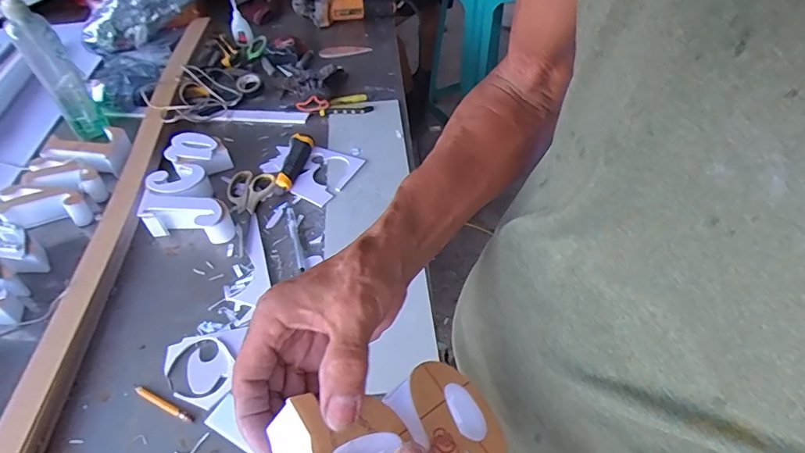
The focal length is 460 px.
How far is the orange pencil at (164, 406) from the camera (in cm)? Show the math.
Edge pixels: (135, 387), (192, 421)
Physical span parallel to the image plane ~ 7.6 cm
Span in pixels = sqrt((192 - 135)**2 + (421 - 387)**2) = 66 px
Distance from the camera = focal length * physical span / span in pixels = 460 * 7.6 / 66 = 53.0 cm
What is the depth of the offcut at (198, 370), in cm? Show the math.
Edge pixels: (205, 335), (205, 410)
Physical span parallel to the image plane ~ 8.9 cm
Span in pixels = 410 - 335 = 75 px
Distance from the camera = focal length * physical span / span in pixels = 460 * 8.9 / 75 = 54.6 cm
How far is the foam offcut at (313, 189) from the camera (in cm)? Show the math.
Edge pixels: (277, 146), (338, 193)
Physical span parallel to the image plane ~ 13.3 cm
Span in pixels = sqrt((338 - 277)**2 + (193 - 146)**2) = 77 px
Distance from the camera = focal length * physical span / span in pixels = 460 * 13.3 / 77 = 79.5 cm
